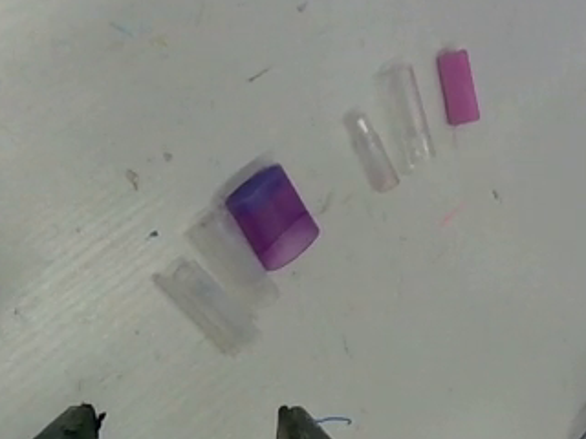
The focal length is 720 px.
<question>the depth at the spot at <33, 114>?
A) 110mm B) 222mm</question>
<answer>B) 222mm</answer>
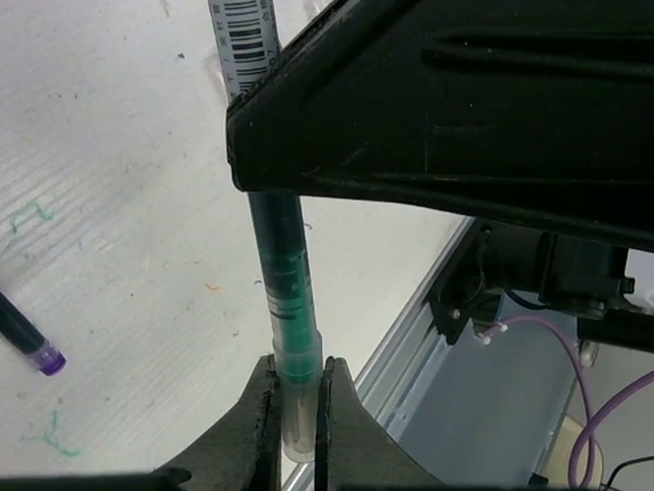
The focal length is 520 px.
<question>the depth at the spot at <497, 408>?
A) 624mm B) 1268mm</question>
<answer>A) 624mm</answer>
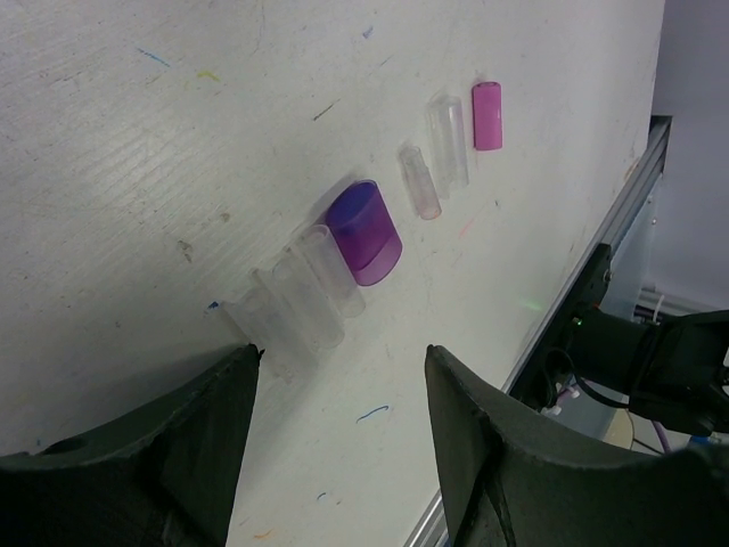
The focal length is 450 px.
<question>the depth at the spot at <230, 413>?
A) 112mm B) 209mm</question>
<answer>A) 112mm</answer>
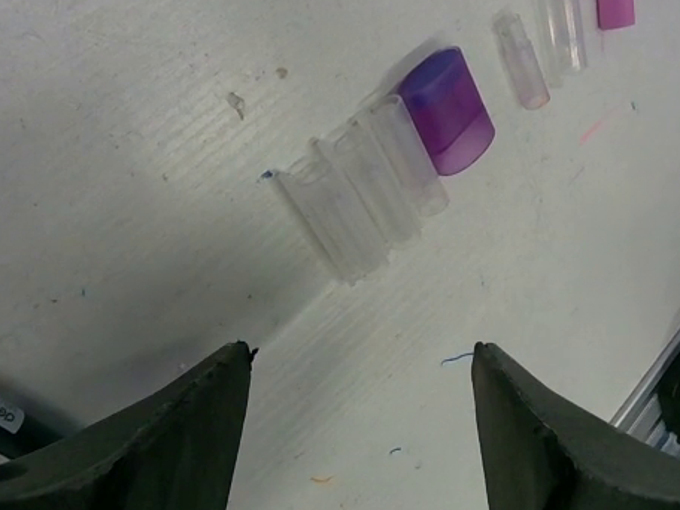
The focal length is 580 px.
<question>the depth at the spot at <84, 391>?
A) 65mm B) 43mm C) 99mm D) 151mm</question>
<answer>D) 151mm</answer>
